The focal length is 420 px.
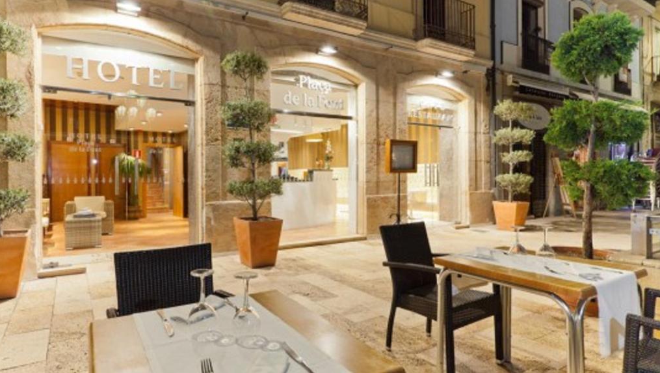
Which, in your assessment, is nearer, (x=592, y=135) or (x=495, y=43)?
(x=592, y=135)

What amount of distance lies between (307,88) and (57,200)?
6.89 metres

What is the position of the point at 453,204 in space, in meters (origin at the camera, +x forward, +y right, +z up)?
(9.82, 2.91, -0.43)

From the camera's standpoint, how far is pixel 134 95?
5656 millimetres

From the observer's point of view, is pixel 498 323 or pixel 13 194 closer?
pixel 498 323

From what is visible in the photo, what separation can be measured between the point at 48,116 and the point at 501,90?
1061cm

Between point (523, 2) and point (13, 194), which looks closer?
point (13, 194)

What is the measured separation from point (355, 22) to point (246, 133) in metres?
2.73

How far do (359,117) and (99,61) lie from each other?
4352 mm

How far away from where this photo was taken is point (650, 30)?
612 inches

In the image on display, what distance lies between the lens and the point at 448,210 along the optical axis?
9.95 m

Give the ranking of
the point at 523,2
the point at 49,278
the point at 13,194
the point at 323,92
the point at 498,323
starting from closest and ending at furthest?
the point at 498,323, the point at 13,194, the point at 49,278, the point at 323,92, the point at 523,2

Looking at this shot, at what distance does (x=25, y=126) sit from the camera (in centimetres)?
482

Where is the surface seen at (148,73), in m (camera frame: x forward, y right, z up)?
(5.88, -2.56, 1.60)

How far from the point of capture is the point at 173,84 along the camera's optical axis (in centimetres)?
609

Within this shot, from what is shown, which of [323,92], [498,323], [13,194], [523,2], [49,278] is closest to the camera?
[498,323]

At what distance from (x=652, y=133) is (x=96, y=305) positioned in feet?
63.7

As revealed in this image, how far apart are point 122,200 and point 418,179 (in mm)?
8146

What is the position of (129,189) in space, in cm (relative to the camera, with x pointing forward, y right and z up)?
(1040, -501, -8)

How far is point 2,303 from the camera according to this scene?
154 inches

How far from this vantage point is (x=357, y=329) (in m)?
3.21

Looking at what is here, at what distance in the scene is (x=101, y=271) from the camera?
16.8ft

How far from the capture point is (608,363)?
2.65m
